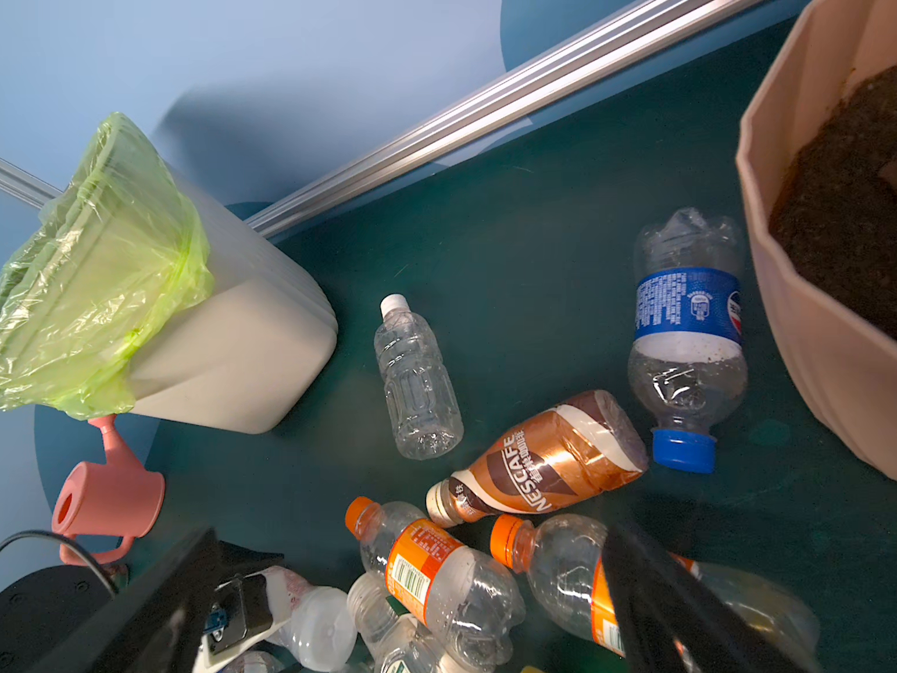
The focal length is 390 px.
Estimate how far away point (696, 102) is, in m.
0.347
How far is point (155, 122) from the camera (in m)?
0.532
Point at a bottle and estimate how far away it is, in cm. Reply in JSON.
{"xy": [422, 408], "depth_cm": 33.5}
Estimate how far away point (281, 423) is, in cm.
53.5
